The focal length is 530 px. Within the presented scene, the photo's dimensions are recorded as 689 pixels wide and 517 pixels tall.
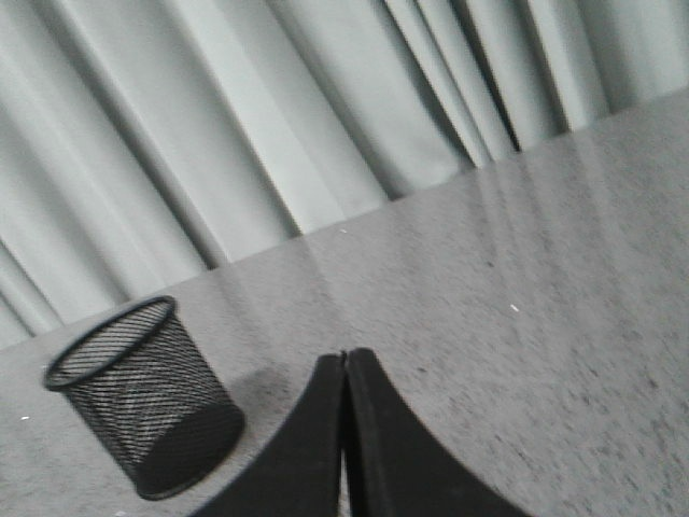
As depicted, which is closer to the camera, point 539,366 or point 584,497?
point 584,497

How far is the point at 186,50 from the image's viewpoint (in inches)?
25.54

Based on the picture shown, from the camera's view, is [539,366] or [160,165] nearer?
[539,366]

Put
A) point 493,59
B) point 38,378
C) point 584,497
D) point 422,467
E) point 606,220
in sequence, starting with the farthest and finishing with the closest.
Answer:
point 38,378 → point 493,59 → point 606,220 → point 584,497 → point 422,467

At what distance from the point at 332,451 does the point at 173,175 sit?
0.695 meters

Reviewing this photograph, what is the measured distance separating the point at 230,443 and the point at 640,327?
0.250 m

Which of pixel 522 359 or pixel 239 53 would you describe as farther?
pixel 239 53

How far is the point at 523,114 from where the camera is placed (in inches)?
24.22

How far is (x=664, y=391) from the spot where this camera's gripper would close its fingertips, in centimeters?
18.4

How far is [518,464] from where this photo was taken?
234mm

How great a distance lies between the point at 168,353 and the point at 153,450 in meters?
0.058

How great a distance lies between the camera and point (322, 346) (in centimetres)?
41.0

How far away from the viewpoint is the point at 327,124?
63.9 cm

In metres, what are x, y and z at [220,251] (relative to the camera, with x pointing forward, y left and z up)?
(0.754, 0.184, -0.006)

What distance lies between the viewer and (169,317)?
12.66 inches

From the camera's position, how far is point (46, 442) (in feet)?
1.567

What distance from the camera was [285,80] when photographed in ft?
2.021

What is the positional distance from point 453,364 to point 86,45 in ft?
1.996

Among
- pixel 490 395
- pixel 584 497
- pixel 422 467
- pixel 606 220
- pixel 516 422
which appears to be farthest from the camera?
pixel 606 220

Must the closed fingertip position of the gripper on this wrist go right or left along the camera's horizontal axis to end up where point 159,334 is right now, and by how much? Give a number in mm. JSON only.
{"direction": "left", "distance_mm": 111}

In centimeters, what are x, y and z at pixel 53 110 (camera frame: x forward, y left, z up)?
(66.9, 37.1, 17.2)

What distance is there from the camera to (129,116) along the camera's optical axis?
698 mm

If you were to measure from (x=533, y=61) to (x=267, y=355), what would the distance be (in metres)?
0.438

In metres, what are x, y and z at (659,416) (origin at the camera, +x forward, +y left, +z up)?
(0.224, -0.131, -0.071)

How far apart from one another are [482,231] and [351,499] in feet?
1.304

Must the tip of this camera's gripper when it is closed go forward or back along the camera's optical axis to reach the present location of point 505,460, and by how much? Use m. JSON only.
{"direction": "forward", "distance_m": 0.122}

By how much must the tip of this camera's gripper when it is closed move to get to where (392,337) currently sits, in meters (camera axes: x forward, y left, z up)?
(0.258, -0.031, -0.033)
